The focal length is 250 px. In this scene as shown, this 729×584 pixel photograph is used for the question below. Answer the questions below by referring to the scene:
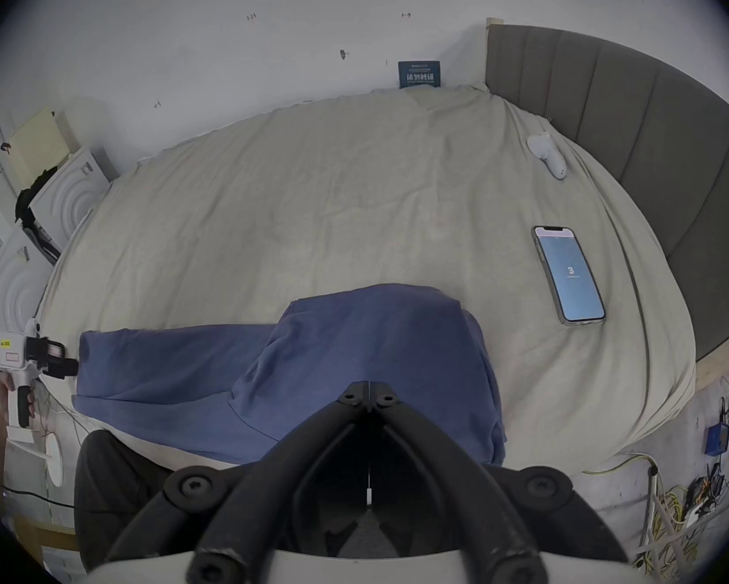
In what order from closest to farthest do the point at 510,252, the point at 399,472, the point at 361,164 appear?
the point at 399,472 → the point at 510,252 → the point at 361,164

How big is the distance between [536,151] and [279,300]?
0.535m

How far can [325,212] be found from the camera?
0.355 metres

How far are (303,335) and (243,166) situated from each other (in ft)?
1.572

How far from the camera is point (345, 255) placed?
12.15 inches

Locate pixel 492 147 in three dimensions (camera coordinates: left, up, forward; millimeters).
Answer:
(-253, 282, 398)

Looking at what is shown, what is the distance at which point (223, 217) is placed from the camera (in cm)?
39.5

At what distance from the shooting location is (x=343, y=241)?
1.052 feet

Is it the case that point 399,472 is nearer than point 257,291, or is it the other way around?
point 399,472

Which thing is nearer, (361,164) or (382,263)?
(382,263)

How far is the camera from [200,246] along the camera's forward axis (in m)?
0.363

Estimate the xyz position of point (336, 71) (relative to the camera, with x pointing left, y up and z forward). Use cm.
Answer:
(12.0, 90.4, 76.6)

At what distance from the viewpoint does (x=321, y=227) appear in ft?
1.115

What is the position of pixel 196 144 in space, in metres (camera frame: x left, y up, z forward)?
(0.687, 0.583, 0.748)

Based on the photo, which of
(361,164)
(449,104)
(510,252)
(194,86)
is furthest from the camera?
(194,86)

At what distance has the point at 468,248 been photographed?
0.290 m

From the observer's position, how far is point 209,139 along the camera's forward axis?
2.442 ft

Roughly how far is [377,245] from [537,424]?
0.880 feet

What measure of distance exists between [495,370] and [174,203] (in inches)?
27.78

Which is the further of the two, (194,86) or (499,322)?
(194,86)

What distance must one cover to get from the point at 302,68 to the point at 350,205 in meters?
0.912

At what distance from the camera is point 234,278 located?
0.315m

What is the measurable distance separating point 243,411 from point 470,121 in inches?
27.25
